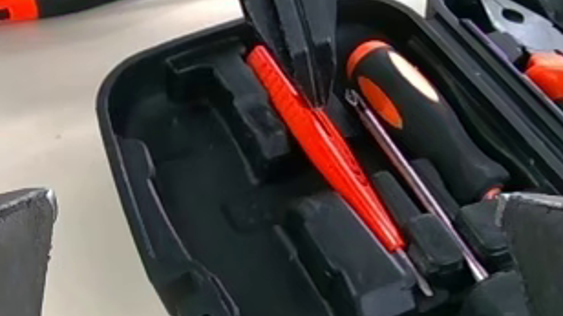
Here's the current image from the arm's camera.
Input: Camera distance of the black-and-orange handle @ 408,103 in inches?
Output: The black-and-orange handle @ 408,103 has a depth from the camera of 10.6 in.
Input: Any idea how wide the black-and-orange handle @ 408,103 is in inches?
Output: The real width of the black-and-orange handle @ 408,103 is roughly 0.9 in.
